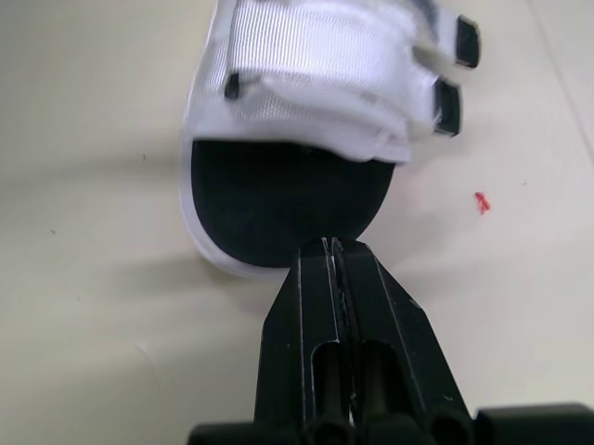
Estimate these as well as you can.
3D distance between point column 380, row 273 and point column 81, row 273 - 11.3 centimeters
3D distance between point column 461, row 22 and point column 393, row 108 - 11.8 centimeters
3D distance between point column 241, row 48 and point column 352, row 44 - 3.3 centimeters
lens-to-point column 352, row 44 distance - 10.6 centimeters
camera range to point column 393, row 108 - 11.2 centimeters
